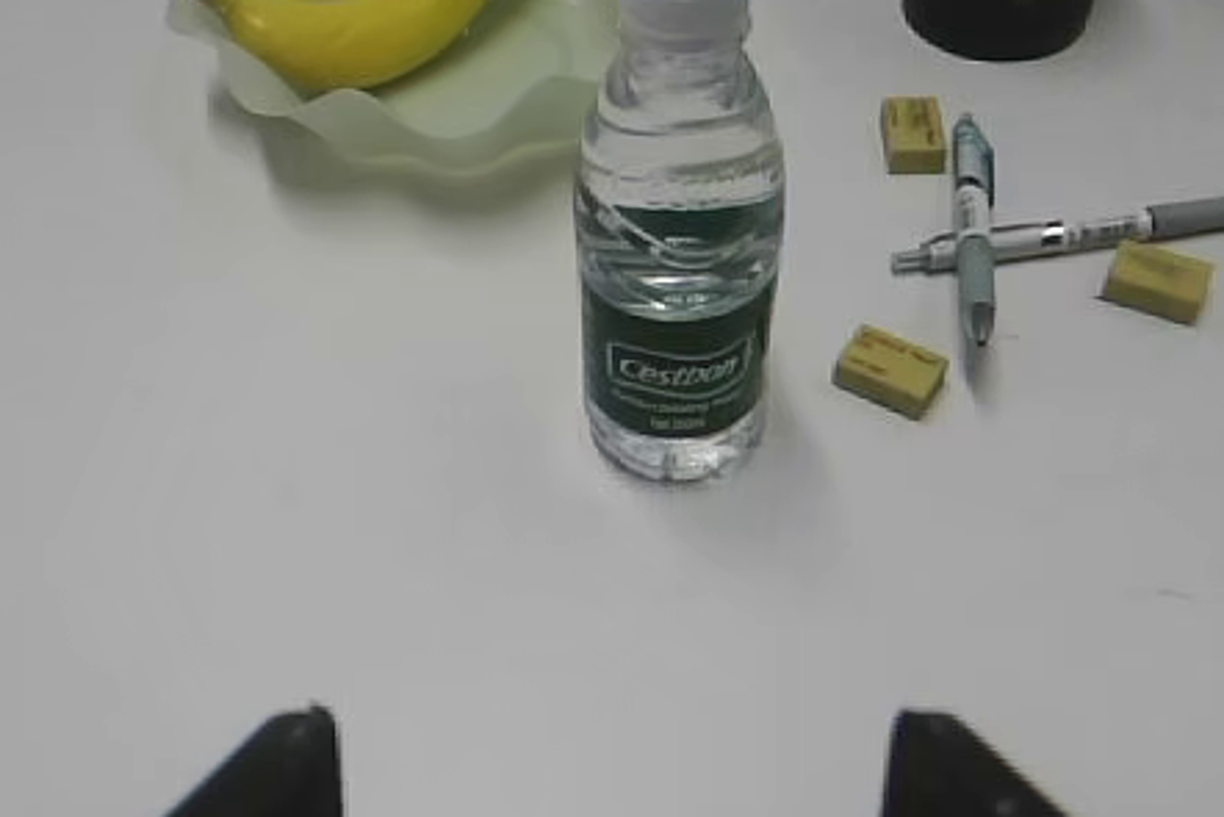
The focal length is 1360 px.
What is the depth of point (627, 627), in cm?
40.3
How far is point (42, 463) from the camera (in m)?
0.454
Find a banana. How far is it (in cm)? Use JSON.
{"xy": [364, 37], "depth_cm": 54.6}
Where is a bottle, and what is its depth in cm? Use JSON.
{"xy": [682, 162], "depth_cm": 34.3}
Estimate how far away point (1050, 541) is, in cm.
41.6
